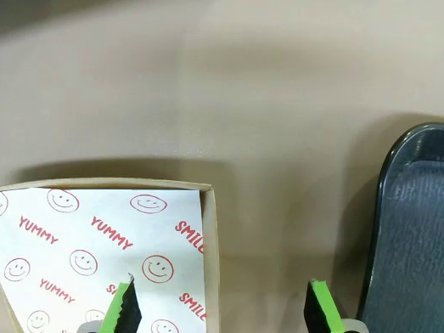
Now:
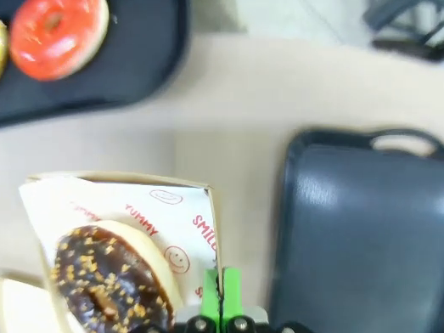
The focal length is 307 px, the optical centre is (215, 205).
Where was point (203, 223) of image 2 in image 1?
moved
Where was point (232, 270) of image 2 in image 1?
moved
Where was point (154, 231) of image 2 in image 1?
moved
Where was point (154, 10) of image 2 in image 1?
out of view
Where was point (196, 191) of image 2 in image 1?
moved
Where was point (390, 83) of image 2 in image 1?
out of view
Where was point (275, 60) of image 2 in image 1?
out of view
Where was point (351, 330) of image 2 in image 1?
out of view
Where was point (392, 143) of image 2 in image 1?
out of view
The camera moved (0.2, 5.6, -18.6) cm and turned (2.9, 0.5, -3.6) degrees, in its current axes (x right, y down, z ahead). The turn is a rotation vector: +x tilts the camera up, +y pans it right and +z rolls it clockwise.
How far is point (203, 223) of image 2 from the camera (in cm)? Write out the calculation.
Same point in image 1: it moved, so can't triangulate
Depth ≈ 14.4 cm
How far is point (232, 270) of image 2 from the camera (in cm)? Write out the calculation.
Same point in image 1: it moved, so can't triangulate
Depth ≈ 13.3 cm
